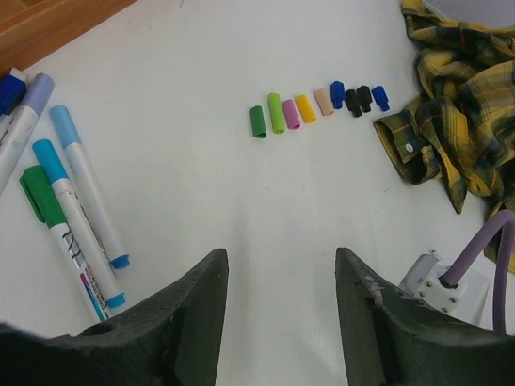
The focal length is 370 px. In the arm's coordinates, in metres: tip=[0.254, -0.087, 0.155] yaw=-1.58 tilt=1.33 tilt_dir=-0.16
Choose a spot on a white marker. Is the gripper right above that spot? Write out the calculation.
White marker: pixel (88, 189)
Where the gripper would land: (172, 304)
Error right in the image ≈ -0.069 m
Error up in the image ≈ 0.069 m
Image right, in the arm's axes = (cos(yaw), sin(yaw)) = (cos(-1.58), sin(-1.58)) = (-0.009, -1.000)
Image up, in the arm's axes = (-sin(yaw), cos(yaw)) = (1.000, -0.009)
Move = error right × image right + error up × image up = -0.069 × (-0.009, -1.000) + 0.069 × (1.000, -0.009) = (0.070, 0.068) m
Target = tip + move = (0.254, -0.087) + (0.070, 0.068) = (0.324, -0.019) m
Length of the move = √(0.070² + 0.068²) = 0.098 m
Lined up (within 0.02 m)? 0.098 ≥ 0.02, so no
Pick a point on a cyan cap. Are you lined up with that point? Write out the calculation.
Cyan cap: pixel (66, 129)
Where the gripper would land: (172, 304)
Error right in the image ≈ -0.091 m
Error up in the image ≈ 0.110 m
Image right, in the arm's axes = (cos(yaw), sin(yaw)) = (cos(-1.58), sin(-1.58)) = (-0.009, -1.000)
Image up, in the arm's axes = (-sin(yaw), cos(yaw)) = (1.000, -0.009)
Move = error right × image right + error up × image up = -0.091 × (-0.009, -1.000) + 0.110 × (1.000, -0.009) = (0.111, 0.090) m
Target = tip + move = (0.254, -0.087) + (0.111, 0.090) = (0.365, 0.003) m
Length of the move = √(0.111² + 0.090²) = 0.143 m
Lined up (within 0.02 m)? 0.143 ≥ 0.02, so no
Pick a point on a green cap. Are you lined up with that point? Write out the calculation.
Green cap: pixel (34, 181)
Where the gripper would land: (172, 304)
Error right in the image ≈ -0.101 m
Error up in the image ≈ 0.067 m
Image right, in the arm's axes = (cos(yaw), sin(yaw)) = (cos(-1.58), sin(-1.58)) = (-0.009, -1.000)
Image up, in the arm's axes = (-sin(yaw), cos(yaw)) = (1.000, -0.009)
Move = error right × image right + error up × image up = -0.101 × (-0.009, -1.000) + 0.067 × (1.000, -0.009) = (0.068, 0.100) m
Target = tip + move = (0.254, -0.087) + (0.068, 0.100) = (0.322, 0.013) m
Length of the move = √(0.068² + 0.100²) = 0.121 m
Lined up (within 0.02 m)? 0.121 ≥ 0.02, so no
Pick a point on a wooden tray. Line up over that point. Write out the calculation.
Wooden tray: pixel (28, 20)
Where the gripper would land: (172, 304)
Error right in the image ≈ -0.123 m
Error up in the image ≈ 0.156 m
Image right, in the arm's axes = (cos(yaw), sin(yaw)) = (cos(-1.58), sin(-1.58)) = (-0.009, -1.000)
Image up, in the arm's axes = (-sin(yaw), cos(yaw)) = (1.000, -0.009)
Move = error right × image right + error up × image up = -0.123 × (-0.009, -1.000) + 0.156 × (1.000, -0.009) = (0.157, 0.122) m
Target = tip + move = (0.254, -0.087) + (0.157, 0.122) = (0.411, 0.035) m
Length of the move = √(0.157² + 0.122²) = 0.199 m
Lined up before moving (within 0.02 m)? 0.199 ≥ 0.02, so no
